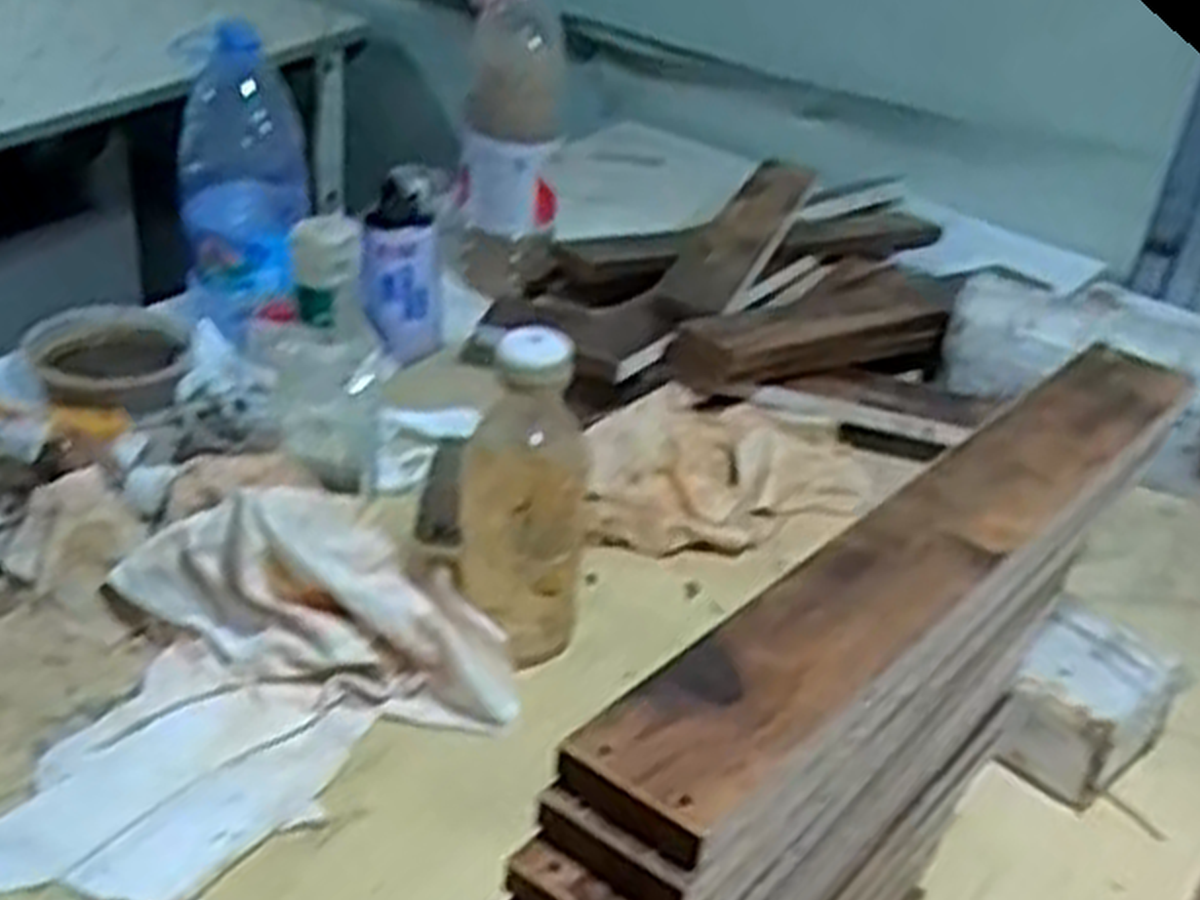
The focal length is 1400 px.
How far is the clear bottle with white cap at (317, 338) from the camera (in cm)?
88.9
